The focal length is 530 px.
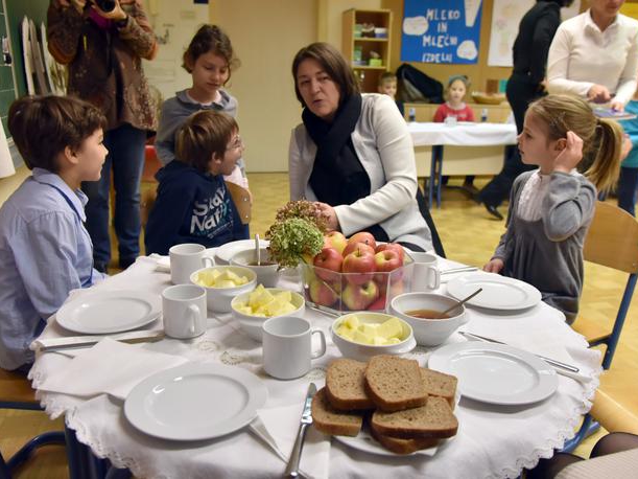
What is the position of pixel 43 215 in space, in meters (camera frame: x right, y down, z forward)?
(-0.75, -0.06, 1.44)

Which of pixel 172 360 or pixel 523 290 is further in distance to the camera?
pixel 523 290

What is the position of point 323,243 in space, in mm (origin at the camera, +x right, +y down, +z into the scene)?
(9, 8, 1158)

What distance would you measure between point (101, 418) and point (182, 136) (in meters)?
1.55

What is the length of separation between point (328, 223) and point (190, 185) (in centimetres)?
64

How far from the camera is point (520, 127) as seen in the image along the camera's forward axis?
4181 millimetres

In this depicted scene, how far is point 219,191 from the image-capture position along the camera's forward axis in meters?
2.24

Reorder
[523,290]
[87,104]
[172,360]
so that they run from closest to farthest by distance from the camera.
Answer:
[172,360] → [523,290] → [87,104]

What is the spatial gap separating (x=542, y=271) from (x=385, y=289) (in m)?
0.86

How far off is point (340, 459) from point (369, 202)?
1262 mm

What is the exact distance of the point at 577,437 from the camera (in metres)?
1.76

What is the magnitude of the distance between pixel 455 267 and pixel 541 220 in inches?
17.1

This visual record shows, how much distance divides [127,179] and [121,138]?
0.25 metres

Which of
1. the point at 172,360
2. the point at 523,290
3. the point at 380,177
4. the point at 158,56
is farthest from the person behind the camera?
the point at 158,56

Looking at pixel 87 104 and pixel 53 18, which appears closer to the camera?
pixel 87 104

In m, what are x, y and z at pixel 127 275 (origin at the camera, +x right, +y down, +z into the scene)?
(-0.51, 0.10, 1.41)

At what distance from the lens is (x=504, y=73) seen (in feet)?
23.4

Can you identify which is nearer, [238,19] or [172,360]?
[172,360]

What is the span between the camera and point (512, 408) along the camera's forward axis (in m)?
0.82

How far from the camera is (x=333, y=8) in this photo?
21.0 feet

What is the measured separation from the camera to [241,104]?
6.65 m

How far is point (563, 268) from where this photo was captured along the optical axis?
5.56 feet

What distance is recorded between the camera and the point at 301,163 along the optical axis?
7.01ft
